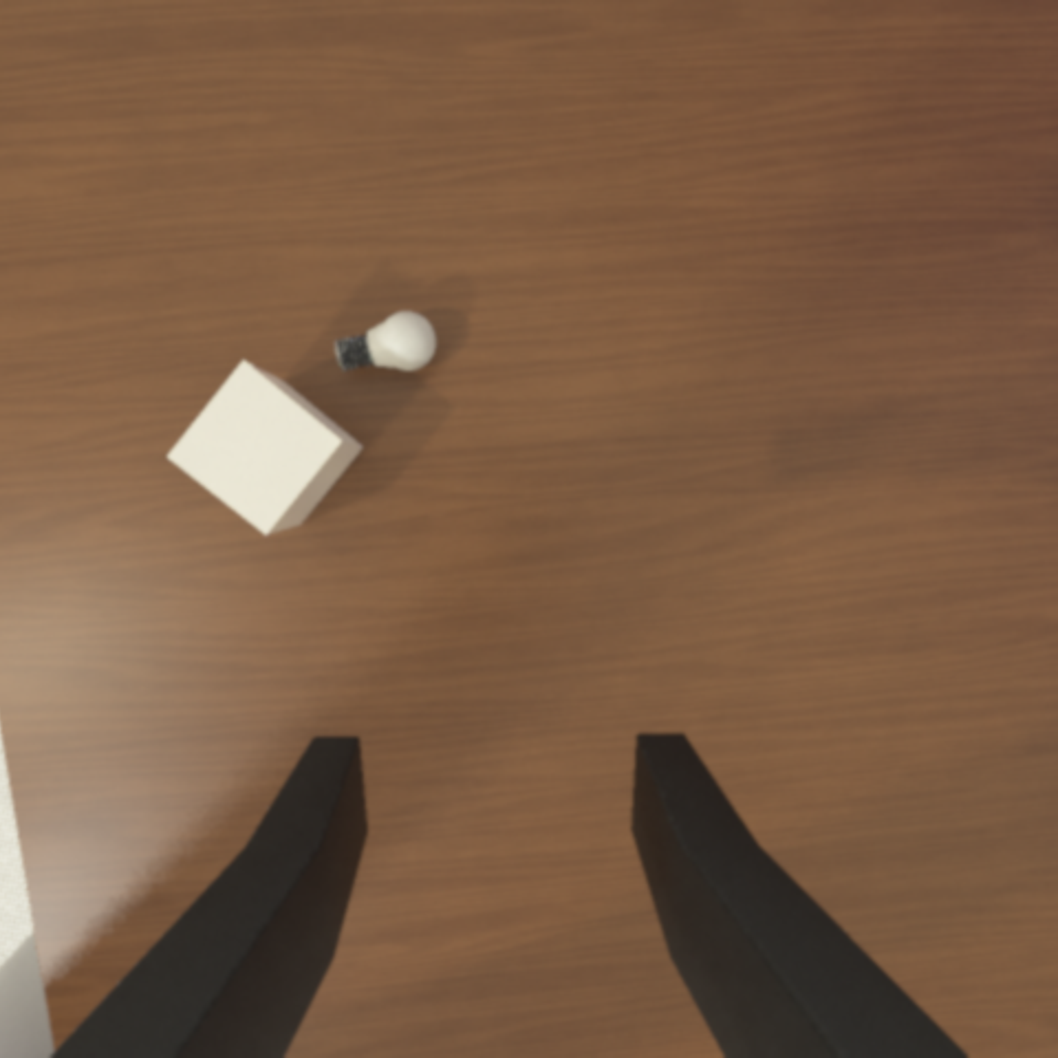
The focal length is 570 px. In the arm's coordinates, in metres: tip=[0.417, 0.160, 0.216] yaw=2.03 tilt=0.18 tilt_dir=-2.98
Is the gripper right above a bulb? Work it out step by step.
Bulb: pixel (389, 344)
Spot straight below the gripper: (476, 593)
Gap right in the image ~ -0.034 m
Gap up in the image ~ 0.106 m
Image right, in the arm's axes = (cos(yaw), sin(yaw)) = (cos(2.03), sin(2.03)) = (-0.443, 0.896)
Image up, in the arm's axes = (-sin(yaw), cos(yaw)) = (-0.896, -0.443)
Move = gap right * image right + gap up * image up = -0.034 * (-0.443, 0.896) + 0.106 * (-0.896, -0.443) = (-0.080, -0.077) m
New position = tip + move = (0.417, 0.160) + (-0.080, -0.077) = (0.337, 0.083) m
Length of the move = sqrt((-0.080)**2 + (-0.077)**2) = 0.111 m
Lined up (within 0.02 m)? 0.111 >= 0.02, so no
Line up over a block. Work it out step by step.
Block: pixel (265, 450)
Spot straight below the gripper: (476, 593)
Gap right in the image ~ -0.076 m
Gap up in the image ~ 0.063 m
Image right, in the arm's axes = (cos(yaw), sin(yaw)) = (cos(2.03), sin(2.03)) = (-0.443, 0.896)
Image up, in the arm's axes = (-sin(yaw), cos(yaw)) = (-0.896, -0.443)
Move = gap right * image right + gap up * image up = -0.076 * (-0.443, 0.896) + 0.063 * (-0.896, -0.443) = (-0.023, -0.096) m
New position = tip + move = (0.417, 0.160) + (-0.023, -0.096) = (0.394, 0.064) m
Length of the move = sqrt((-0.023)**2 + (-0.096)**2) = 0.099 m
Lined up before moving (within 0.02 m)? 0.099 >= 0.02, so no
